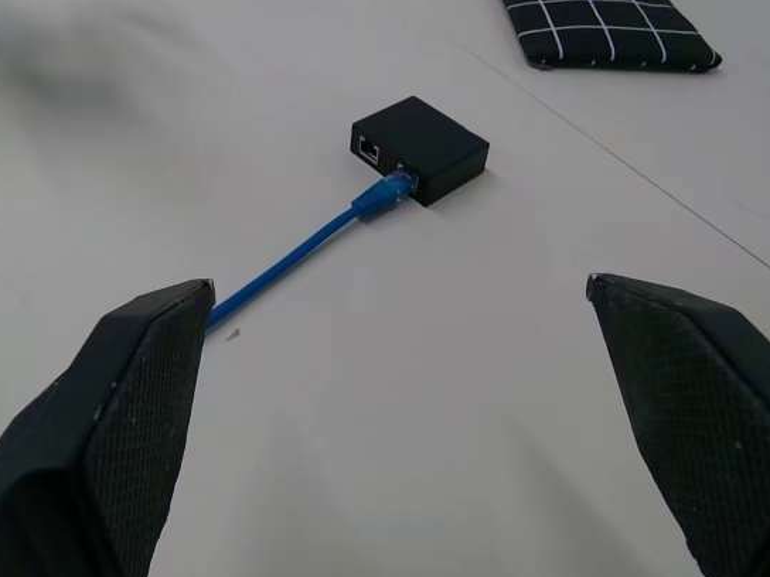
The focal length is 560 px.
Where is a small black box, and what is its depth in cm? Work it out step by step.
Position in the image: (408, 137)
Edges: (376, 114), (466, 182)
Span in the image = sqrt((466 - 376)^2 + (182 - 114)^2) = 113 px
Actual span: about 5.6 cm
Depth = focal length * actual span / span in the image = 560 * 5.6 / 113 = 27.8 cm
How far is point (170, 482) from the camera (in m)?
0.079
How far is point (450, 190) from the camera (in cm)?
26.8
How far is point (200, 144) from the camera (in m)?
0.285
